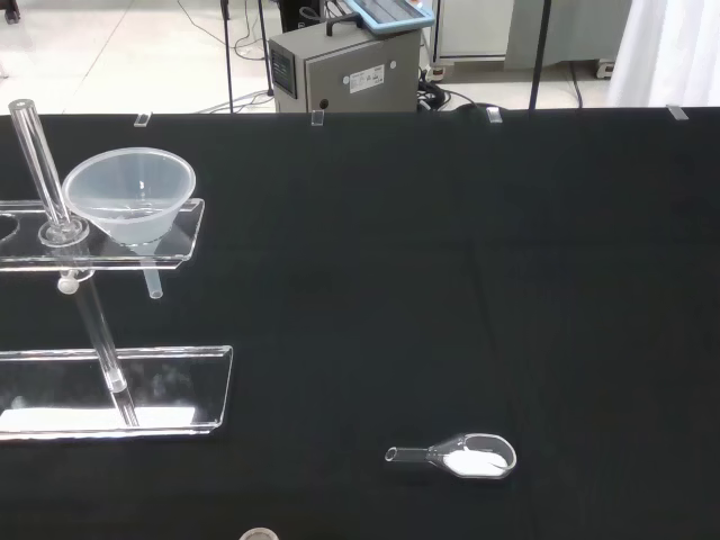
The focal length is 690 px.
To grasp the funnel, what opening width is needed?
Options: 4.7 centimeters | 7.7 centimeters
7.7 centimeters
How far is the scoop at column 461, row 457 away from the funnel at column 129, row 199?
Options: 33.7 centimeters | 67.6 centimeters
33.7 centimeters
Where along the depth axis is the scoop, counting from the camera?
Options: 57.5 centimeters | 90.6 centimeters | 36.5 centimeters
57.5 centimeters
